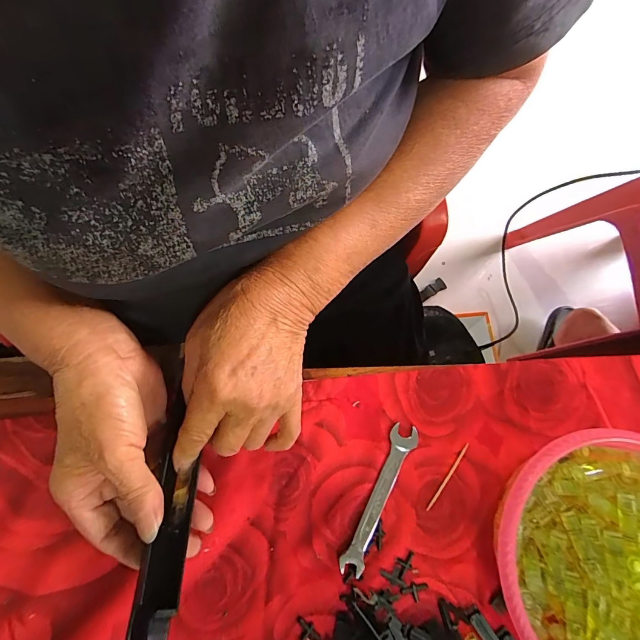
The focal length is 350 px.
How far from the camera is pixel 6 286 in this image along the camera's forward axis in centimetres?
22.5

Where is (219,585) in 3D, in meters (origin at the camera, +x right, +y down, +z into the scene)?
(-0.077, 0.200, 0.272)

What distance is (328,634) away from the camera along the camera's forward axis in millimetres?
271

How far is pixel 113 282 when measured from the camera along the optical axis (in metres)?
0.213

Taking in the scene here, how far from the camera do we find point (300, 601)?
0.898ft

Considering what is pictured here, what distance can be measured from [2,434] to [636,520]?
470 mm

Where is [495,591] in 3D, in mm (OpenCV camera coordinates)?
(130, 203, 281)

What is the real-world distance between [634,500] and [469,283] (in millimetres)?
671

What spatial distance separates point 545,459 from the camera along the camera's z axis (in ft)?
0.843

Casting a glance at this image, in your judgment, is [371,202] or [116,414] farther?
[371,202]

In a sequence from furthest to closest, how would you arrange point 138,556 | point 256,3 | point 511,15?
1. point 138,556
2. point 511,15
3. point 256,3

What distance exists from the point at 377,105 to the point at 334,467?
0.853ft

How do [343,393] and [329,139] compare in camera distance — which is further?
[343,393]

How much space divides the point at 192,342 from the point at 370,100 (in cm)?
18.6

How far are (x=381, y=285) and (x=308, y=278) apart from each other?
0.202 metres

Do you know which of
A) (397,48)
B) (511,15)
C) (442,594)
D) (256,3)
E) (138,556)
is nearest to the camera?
(256,3)

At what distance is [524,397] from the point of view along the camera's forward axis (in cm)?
30.8

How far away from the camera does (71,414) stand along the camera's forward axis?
0.676ft

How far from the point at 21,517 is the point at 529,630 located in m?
0.363

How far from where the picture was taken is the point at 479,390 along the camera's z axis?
0.311 m

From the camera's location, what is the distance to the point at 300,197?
202 mm

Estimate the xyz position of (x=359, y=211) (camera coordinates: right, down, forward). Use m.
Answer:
(0.025, -0.073, 0.235)

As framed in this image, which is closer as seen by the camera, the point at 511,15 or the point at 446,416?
the point at 511,15
